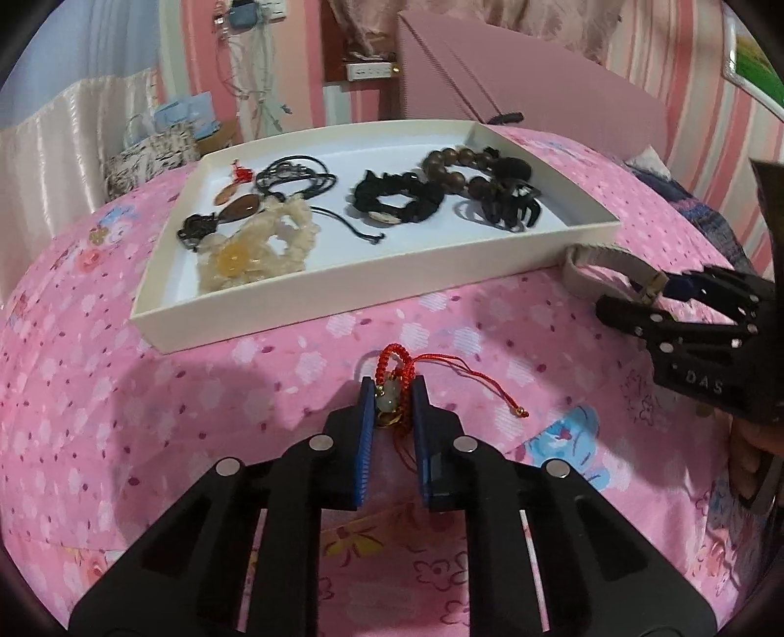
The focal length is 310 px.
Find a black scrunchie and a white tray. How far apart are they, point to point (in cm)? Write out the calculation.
Black scrunchie: at (428, 195), depth: about 22.0 cm
White tray: at (453, 248), depth: about 14.7 cm
Difference across the image: about 5.8 cm
Depth difference = 22.0 - 14.7 = 7.3 cm
Distance = sqrt(difference across the image^2 + depth difference^2) = sqrt(5.8^2 + 7.3^2) = 9.3 cm
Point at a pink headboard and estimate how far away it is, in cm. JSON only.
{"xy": [464, 69], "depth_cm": 75.2}
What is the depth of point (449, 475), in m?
0.070
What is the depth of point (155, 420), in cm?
11.0
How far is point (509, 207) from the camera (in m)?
0.202
